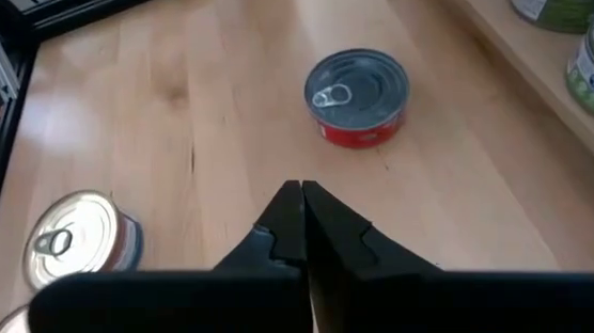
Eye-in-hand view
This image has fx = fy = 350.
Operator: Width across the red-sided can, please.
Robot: 0.083 metres
